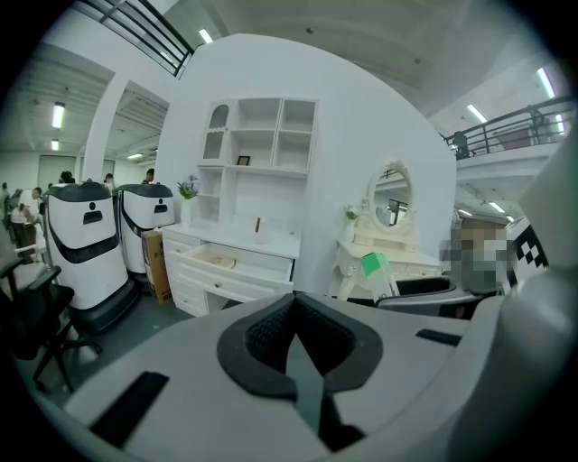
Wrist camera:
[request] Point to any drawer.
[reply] (237, 263)
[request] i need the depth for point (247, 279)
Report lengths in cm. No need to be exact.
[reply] 51 centimeters
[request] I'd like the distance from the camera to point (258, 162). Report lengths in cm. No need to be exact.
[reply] 125 centimeters
